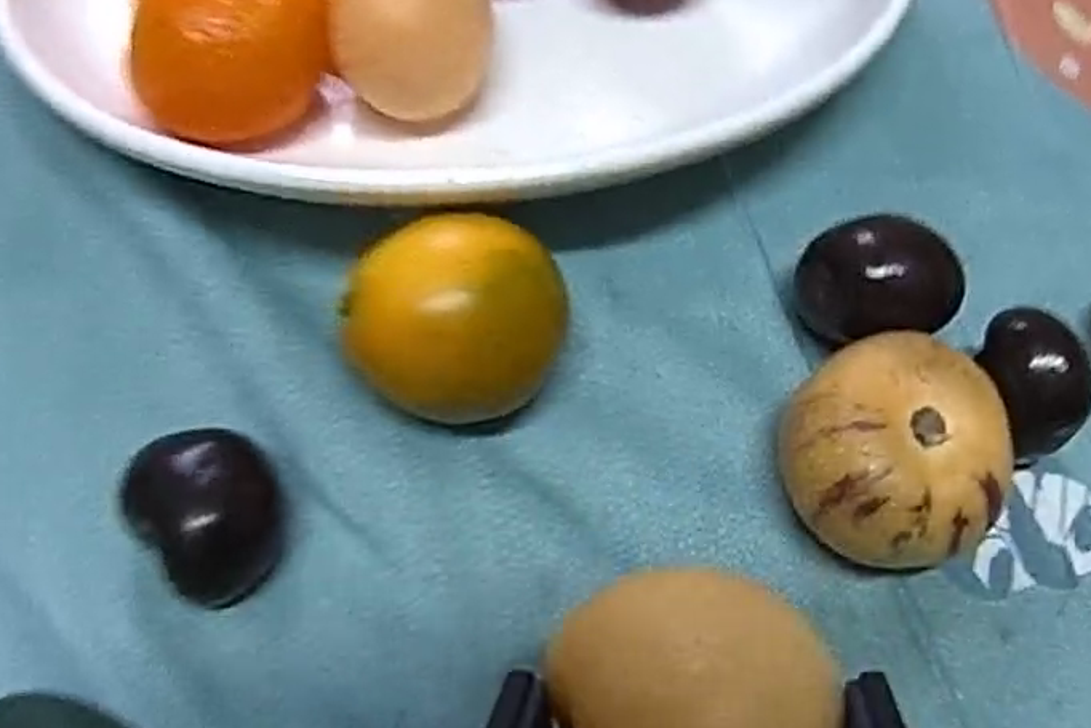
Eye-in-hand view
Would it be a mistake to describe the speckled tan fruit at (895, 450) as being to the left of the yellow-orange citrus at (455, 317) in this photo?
yes

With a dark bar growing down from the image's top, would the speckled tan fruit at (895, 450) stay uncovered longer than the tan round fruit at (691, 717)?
no

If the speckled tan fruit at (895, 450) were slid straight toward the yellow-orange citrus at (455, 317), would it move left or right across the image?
left

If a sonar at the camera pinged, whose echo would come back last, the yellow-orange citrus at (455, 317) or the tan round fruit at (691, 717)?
the yellow-orange citrus

